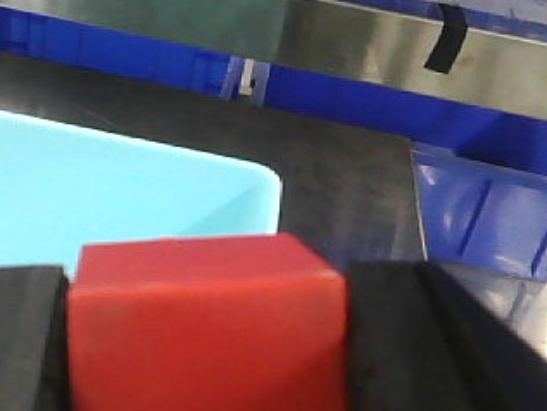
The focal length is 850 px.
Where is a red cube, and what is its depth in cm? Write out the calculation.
Location: (209, 341)
Opposite edges: (72, 390), (341, 382)
Size in pixels = √((341 - 72)² + (390 - 382)²) = 269 px
Actual size ≈ 3.1 cm
Distance = focal length · actual size / size in pixels = 850 · 3.1 / 269 = 9.8 cm
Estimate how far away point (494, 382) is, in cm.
7.8
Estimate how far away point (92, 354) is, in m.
0.10
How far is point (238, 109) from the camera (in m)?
0.65
